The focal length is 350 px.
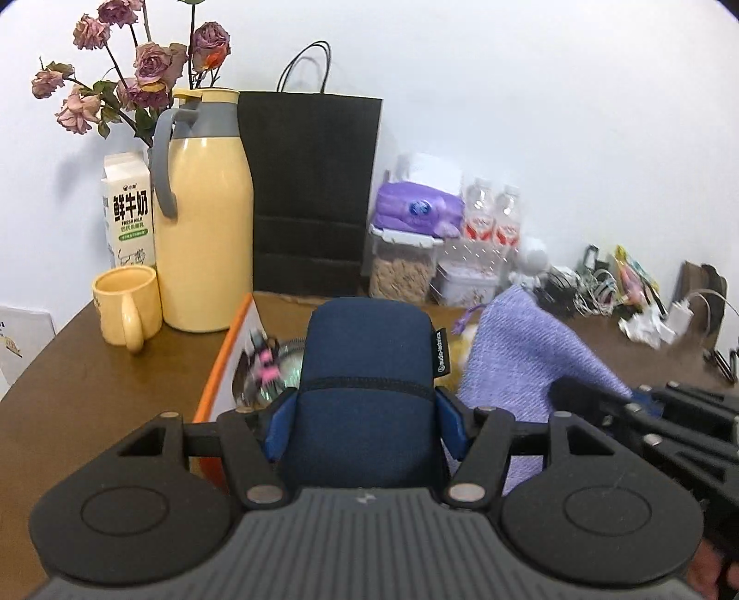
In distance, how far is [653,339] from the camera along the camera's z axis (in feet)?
1.77

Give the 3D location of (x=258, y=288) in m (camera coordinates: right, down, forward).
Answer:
(-0.183, -0.035, 0.561)

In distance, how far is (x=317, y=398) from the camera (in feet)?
0.42

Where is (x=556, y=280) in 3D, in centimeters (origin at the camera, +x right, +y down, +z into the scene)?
(41.5, -6.2, 67.4)

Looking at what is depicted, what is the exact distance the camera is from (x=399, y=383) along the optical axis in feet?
0.43

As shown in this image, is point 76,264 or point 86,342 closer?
point 86,342

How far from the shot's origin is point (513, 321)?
0.612 feet

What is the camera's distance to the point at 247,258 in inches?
17.48

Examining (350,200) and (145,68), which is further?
(350,200)

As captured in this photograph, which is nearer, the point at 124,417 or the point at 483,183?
the point at 124,417

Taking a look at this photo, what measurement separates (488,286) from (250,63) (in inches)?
23.44

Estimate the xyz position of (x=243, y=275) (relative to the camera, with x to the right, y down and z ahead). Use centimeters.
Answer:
(-16.7, -4.5, 44.2)

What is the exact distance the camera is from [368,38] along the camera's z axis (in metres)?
0.48

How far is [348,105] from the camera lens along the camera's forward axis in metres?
0.44

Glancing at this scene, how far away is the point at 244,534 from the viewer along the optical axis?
0.152ft

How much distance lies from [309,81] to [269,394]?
528mm

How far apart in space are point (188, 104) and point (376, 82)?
1.144 ft

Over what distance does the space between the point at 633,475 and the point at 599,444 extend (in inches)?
0.75

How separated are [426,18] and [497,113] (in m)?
0.23

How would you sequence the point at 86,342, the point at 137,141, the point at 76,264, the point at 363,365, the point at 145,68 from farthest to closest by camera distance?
the point at 76,264 → the point at 137,141 → the point at 86,342 → the point at 145,68 → the point at 363,365

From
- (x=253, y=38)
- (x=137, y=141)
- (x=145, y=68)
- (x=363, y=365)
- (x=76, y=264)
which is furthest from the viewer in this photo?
(x=76, y=264)

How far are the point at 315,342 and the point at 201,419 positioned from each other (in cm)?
12.4

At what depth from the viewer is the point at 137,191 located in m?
0.41
